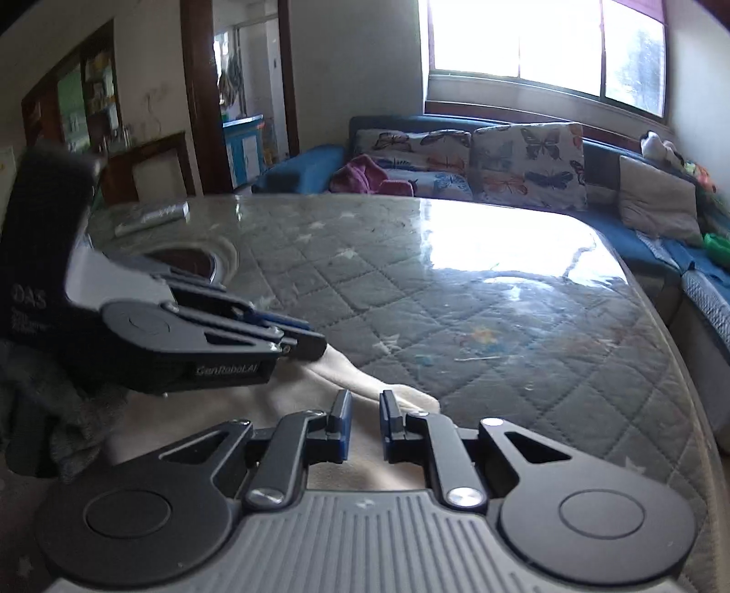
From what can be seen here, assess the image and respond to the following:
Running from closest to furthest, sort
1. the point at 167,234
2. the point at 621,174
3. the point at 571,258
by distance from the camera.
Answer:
the point at 571,258, the point at 167,234, the point at 621,174

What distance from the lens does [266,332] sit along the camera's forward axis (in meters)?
0.175

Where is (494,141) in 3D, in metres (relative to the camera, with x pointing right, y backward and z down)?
(0.668, -1.493, -0.904)

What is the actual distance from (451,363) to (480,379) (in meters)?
0.025

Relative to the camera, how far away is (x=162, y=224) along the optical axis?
0.544 m

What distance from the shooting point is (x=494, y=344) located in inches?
10.18

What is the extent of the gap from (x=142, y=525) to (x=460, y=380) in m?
0.217

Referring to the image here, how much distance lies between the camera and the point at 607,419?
0.188 meters

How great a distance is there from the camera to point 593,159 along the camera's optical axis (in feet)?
4.685

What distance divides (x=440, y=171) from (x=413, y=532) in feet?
5.734

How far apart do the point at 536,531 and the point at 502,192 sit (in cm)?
176.0

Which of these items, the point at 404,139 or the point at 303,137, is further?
the point at 303,137

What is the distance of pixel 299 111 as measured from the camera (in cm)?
181.0

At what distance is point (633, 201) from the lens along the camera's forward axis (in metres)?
1.372

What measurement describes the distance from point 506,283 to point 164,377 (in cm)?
31.4

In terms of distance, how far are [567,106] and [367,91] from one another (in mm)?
1539

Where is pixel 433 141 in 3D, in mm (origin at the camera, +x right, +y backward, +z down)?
(353, -1567, -907)

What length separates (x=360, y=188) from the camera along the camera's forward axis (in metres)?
1.383

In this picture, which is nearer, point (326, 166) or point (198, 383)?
point (198, 383)

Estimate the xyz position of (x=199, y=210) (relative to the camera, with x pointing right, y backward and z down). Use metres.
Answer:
(-0.325, -0.581, -0.205)

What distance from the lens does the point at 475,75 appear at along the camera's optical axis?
199.5 cm

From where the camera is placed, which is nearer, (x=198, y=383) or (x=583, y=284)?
(x=198, y=383)

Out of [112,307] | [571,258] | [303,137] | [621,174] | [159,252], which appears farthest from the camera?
[303,137]
